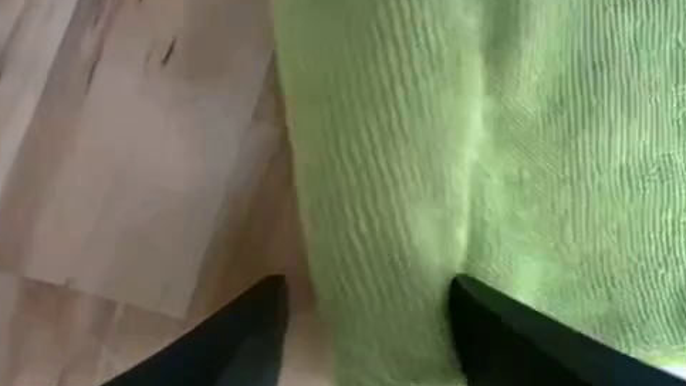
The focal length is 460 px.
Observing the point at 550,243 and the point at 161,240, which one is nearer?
the point at 161,240

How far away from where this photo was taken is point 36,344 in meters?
0.090

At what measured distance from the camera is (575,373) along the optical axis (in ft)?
0.202

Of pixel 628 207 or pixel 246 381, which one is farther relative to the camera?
pixel 628 207

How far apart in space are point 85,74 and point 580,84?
117mm

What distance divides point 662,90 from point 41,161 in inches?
5.92

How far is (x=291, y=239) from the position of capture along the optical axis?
4.19 inches

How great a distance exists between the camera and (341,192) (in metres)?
0.098

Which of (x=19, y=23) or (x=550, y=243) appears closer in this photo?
(x=19, y=23)

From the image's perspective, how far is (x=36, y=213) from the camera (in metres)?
0.092

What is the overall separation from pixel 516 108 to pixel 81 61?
3.93 inches

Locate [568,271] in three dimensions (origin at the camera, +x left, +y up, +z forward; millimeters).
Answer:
(-58, -20, 119)

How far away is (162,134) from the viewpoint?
0.100m

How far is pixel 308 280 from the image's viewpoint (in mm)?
107

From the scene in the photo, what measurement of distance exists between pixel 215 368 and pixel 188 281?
0.041 meters

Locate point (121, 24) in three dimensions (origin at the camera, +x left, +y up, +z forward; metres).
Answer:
(0.048, 0.036, 0.099)

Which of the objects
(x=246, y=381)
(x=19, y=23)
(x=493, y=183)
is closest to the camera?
(x=246, y=381)

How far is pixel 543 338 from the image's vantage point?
0.072 m

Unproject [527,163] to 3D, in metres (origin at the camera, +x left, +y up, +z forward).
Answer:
(-0.046, 0.007, 0.117)

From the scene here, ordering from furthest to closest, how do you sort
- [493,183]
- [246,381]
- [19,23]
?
1. [493,183]
2. [19,23]
3. [246,381]

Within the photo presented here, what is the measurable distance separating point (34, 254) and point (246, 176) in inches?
1.82

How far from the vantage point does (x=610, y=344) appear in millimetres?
120

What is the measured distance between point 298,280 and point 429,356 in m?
0.034
